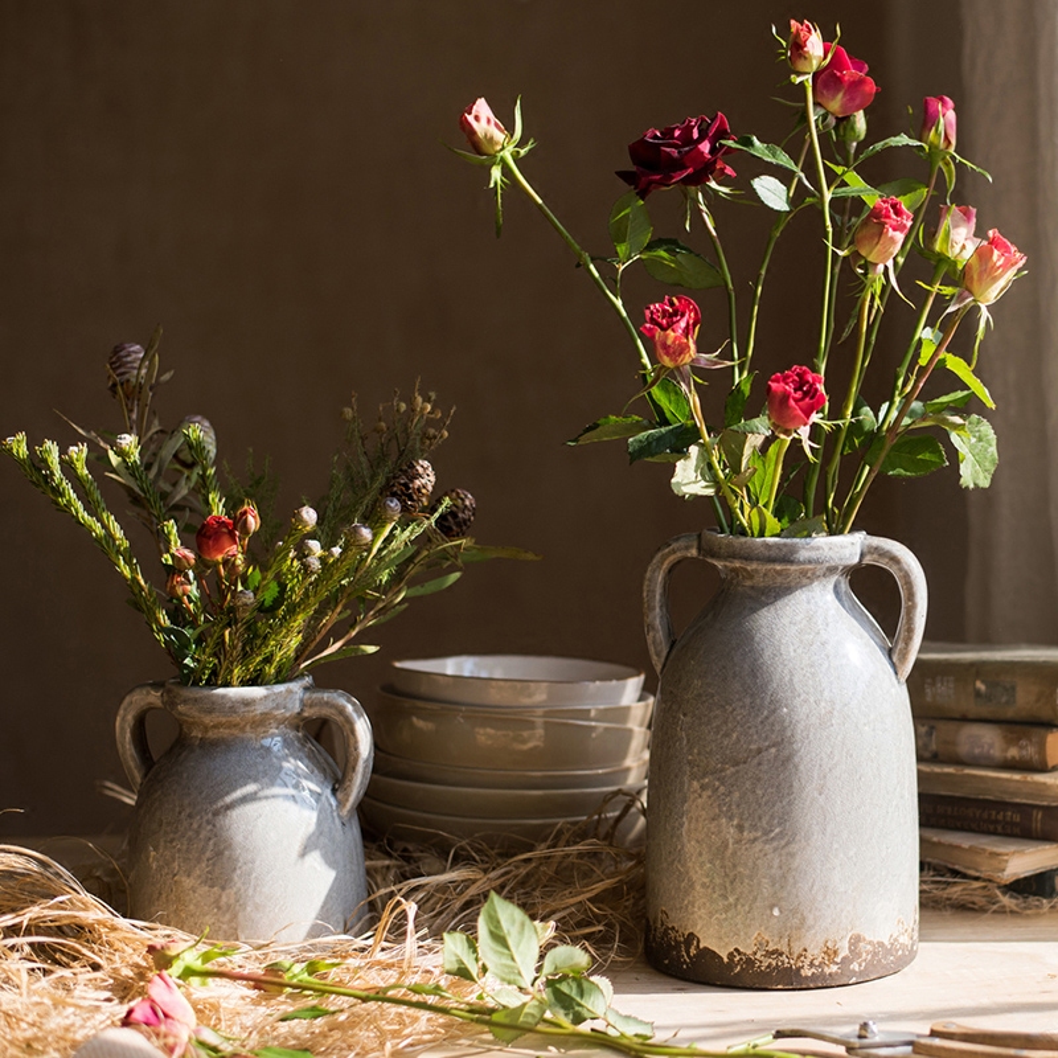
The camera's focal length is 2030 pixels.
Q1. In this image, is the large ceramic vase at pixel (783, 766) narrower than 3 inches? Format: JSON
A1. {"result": false}

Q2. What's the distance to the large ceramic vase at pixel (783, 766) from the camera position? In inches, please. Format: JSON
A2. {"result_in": 46.1}

